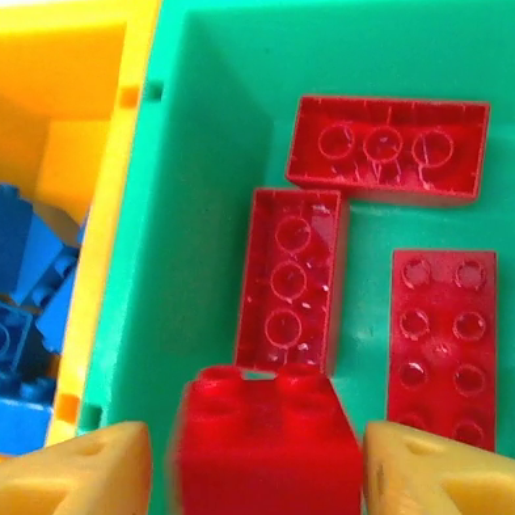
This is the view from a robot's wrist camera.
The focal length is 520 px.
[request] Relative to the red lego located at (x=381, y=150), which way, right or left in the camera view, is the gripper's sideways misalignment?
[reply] left
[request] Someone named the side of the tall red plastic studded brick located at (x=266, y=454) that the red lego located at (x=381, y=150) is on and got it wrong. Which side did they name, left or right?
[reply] left
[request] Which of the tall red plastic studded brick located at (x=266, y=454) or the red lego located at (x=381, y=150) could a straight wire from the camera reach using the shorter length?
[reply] the tall red plastic studded brick
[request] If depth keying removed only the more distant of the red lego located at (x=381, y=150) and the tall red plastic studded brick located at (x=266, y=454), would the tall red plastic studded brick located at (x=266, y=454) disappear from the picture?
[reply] no
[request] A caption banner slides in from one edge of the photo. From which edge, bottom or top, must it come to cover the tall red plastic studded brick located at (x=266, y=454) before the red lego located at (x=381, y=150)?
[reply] bottom
